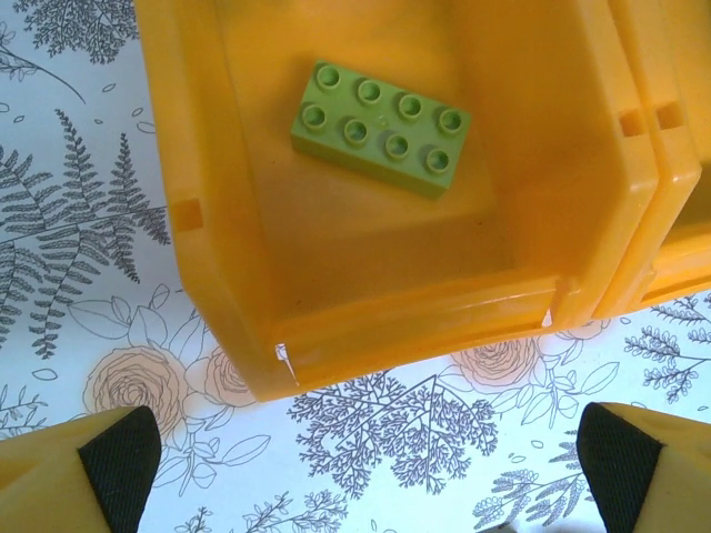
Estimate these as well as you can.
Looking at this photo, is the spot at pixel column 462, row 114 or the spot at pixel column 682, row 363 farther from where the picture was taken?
the spot at pixel column 682, row 363
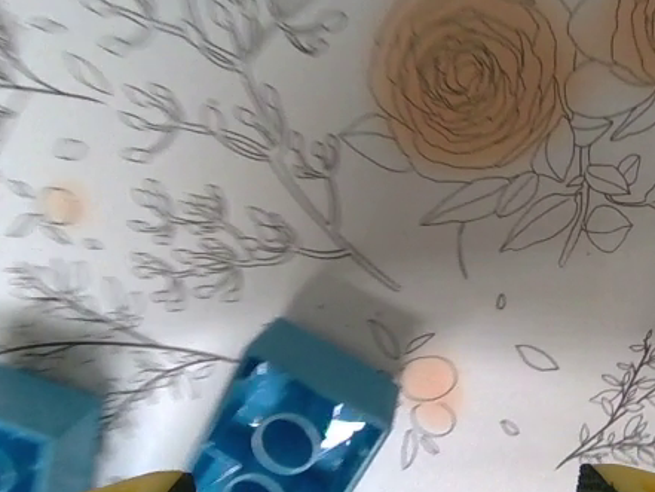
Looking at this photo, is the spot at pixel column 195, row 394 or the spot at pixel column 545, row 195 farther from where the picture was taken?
the spot at pixel column 195, row 394
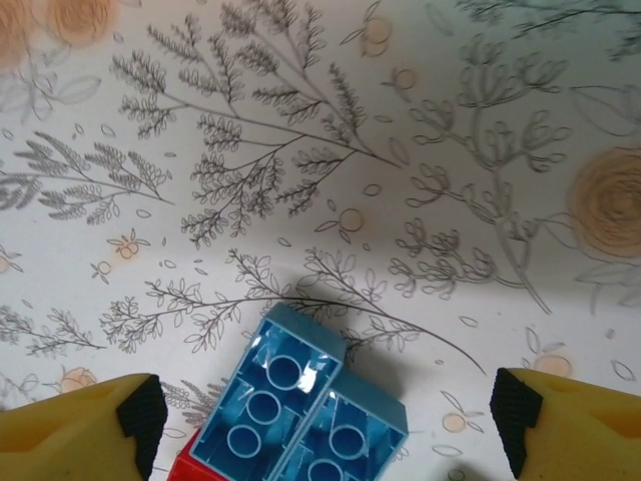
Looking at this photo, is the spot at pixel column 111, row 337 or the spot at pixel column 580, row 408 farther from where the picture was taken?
the spot at pixel column 111, row 337
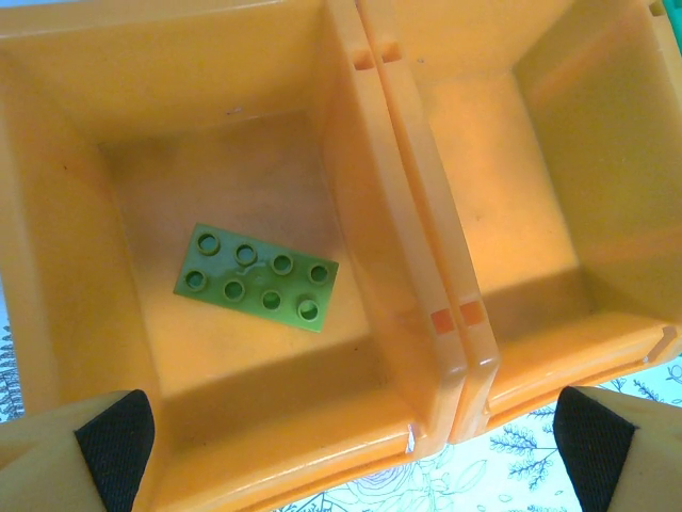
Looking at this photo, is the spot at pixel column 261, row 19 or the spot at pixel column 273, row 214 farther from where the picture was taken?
the spot at pixel column 273, row 214
